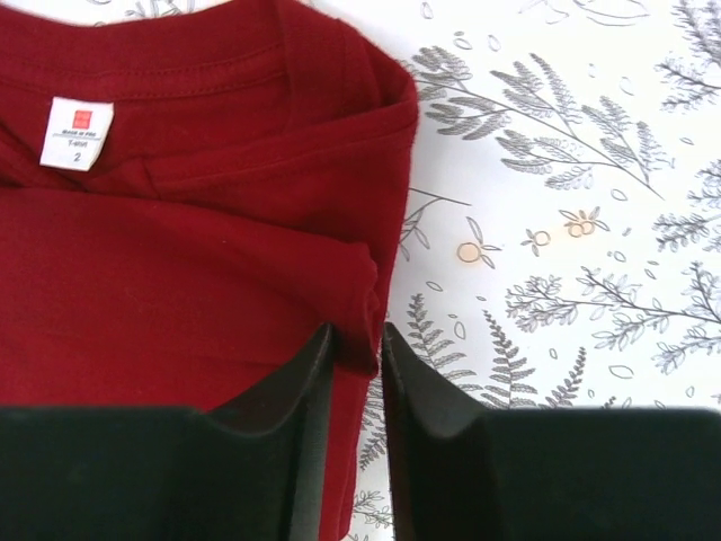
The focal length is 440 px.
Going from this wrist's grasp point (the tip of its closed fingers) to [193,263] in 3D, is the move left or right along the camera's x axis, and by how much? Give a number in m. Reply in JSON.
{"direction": "left", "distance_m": 0.058}

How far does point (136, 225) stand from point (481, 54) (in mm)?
134

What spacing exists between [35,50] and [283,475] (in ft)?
0.576

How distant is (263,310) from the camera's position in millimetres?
159

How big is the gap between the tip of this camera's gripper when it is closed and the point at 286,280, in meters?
0.030

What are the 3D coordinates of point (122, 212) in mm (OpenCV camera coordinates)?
(-86, -23, 158)

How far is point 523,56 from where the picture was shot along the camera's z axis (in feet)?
0.486

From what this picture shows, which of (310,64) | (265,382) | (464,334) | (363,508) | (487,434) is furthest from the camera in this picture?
(363,508)

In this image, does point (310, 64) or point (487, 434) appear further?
point (310, 64)

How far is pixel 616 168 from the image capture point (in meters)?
0.157

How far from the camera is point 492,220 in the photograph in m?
0.167

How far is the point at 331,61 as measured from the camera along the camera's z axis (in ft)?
0.469

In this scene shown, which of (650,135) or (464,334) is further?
(464,334)

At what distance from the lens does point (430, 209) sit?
0.167m

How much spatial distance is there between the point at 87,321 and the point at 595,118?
0.650ft

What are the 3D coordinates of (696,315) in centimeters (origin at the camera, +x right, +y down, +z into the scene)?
(13.2, 1.6, 17.2)

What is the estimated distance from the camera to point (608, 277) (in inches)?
6.70

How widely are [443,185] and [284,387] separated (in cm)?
10.3

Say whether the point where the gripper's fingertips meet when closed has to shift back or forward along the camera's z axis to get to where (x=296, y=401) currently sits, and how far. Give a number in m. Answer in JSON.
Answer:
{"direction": "back", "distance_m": 0.064}

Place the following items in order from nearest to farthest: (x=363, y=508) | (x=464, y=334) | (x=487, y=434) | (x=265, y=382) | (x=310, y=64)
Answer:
(x=487, y=434) → (x=265, y=382) → (x=310, y=64) → (x=464, y=334) → (x=363, y=508)

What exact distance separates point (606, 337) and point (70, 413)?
18.9 cm

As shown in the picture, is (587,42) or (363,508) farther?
(363,508)

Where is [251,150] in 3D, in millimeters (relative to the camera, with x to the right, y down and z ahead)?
(-38, -43, 153)

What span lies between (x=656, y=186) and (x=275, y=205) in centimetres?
13.7

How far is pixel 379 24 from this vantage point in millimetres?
148

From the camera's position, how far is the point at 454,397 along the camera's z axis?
8.5 cm

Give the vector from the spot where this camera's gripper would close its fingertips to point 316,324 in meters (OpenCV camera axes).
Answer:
(-0.015, -0.002, 0.009)
